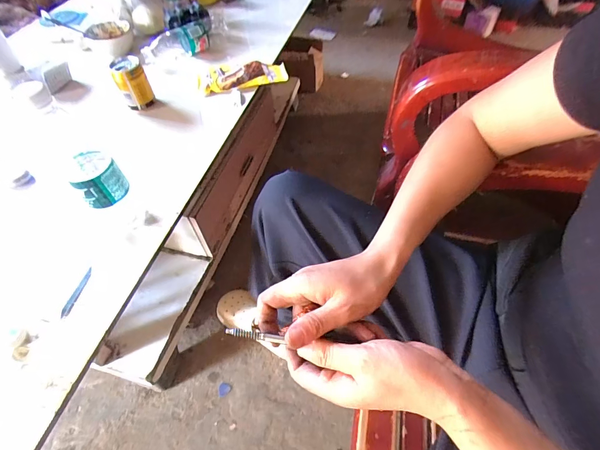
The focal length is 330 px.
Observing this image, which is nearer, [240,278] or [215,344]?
[215,344]

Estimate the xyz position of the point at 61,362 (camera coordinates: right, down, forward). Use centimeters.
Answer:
(-29.1, 16.7, 40.5)

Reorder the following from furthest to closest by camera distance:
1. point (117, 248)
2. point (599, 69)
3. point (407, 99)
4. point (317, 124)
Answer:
point (317, 124)
point (407, 99)
point (117, 248)
point (599, 69)

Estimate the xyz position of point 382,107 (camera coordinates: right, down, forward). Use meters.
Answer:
(0.363, -0.513, 1.454)

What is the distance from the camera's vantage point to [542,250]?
427 mm

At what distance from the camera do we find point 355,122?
140.1 centimetres

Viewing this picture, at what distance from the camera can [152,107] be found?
0.719 m

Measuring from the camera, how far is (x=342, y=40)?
5.852 ft

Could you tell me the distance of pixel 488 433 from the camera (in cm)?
22.9

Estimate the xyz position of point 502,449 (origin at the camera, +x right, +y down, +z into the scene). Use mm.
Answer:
(138, 153, 226)

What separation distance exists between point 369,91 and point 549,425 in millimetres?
1462

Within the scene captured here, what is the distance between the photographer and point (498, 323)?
1.364ft

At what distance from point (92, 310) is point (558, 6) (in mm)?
2476

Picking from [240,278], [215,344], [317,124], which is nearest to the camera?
[215,344]

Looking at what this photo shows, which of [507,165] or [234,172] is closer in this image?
[507,165]

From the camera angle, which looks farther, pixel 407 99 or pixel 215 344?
pixel 215 344

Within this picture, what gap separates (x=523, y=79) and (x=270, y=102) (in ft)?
3.313

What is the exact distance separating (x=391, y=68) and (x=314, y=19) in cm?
54.7

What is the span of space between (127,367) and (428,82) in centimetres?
82.6

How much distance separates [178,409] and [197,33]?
90.8 centimetres

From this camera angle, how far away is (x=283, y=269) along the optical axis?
52.5cm

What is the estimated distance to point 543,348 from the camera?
1.094 feet

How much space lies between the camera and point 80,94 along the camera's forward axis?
2.545 ft
